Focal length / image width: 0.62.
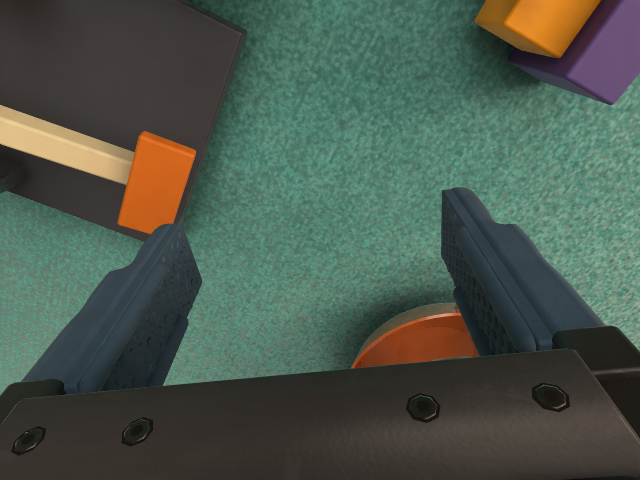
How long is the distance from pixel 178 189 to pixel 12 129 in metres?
0.088

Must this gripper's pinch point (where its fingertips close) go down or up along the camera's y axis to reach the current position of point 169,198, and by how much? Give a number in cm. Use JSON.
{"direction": "up", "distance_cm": 2.4}

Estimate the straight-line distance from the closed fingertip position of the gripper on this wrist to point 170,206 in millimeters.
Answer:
122

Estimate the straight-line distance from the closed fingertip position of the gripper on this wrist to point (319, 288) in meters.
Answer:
0.237

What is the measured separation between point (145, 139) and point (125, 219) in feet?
0.173

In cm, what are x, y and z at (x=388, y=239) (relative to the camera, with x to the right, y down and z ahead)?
(6.1, 0.0, 35.8)

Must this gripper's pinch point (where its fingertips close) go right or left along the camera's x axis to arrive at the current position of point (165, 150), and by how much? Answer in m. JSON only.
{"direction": "left", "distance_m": 0.082}

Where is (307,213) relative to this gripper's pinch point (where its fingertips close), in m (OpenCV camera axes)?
(-0.008, -0.022, 0.192)

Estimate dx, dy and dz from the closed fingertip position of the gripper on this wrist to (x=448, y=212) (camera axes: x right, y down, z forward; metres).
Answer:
(0.046, -0.009, -0.017)

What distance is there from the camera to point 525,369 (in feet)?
0.201

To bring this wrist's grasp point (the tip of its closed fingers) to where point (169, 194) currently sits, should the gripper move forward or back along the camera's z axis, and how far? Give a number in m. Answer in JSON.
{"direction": "forward", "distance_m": 0.080}

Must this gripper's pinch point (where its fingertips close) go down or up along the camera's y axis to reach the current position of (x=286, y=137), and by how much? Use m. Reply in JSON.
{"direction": "up", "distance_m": 0.079}

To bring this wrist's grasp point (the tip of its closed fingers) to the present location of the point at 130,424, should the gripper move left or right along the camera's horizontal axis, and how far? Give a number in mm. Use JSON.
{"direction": "left", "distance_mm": 27}

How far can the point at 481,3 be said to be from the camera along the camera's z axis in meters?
0.267

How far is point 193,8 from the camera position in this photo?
0.814 ft

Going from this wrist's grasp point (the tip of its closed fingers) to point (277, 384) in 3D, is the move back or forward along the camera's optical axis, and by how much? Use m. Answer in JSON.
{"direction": "back", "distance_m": 0.088}

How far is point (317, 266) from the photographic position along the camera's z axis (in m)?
0.373

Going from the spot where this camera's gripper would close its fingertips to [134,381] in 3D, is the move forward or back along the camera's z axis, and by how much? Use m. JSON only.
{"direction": "back", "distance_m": 0.047}

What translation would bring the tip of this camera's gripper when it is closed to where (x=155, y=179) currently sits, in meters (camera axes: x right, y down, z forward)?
(-0.091, -0.034, 0.074)
